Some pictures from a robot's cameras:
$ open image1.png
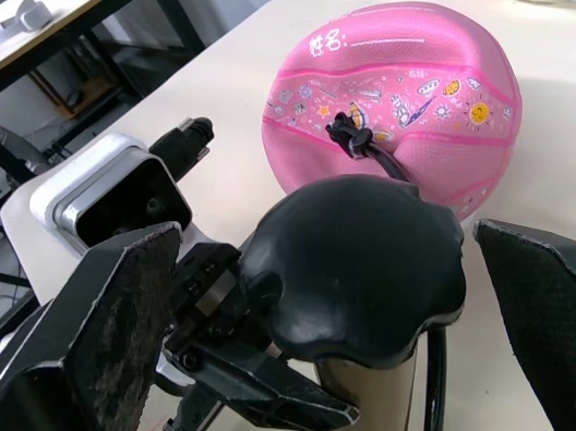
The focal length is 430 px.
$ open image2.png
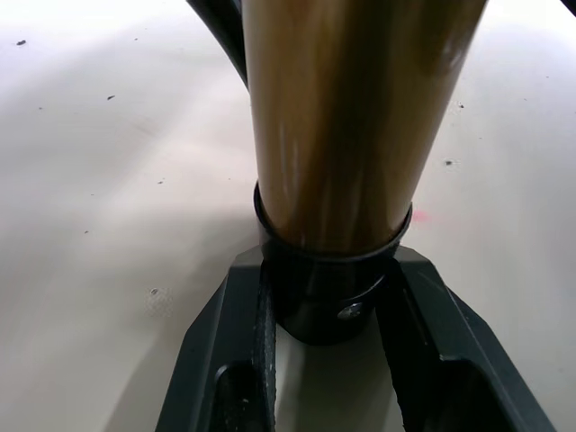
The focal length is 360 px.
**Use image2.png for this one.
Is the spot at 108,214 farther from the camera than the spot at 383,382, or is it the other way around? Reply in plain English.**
Of the two, the spot at 108,214 and the spot at 383,382, the farther is the spot at 108,214.

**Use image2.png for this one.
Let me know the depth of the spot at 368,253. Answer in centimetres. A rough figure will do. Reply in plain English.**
The distance between the lens and the spot at 368,253 is 7 cm.

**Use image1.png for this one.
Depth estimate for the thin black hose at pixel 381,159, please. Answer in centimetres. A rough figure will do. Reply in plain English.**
The thin black hose at pixel 381,159 has a depth from the camera of 25 cm.

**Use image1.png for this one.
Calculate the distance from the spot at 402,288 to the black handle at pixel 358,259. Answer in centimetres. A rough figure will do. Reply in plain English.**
A string stretched from the spot at 402,288 to the black handle at pixel 358,259 would measure 1 cm.

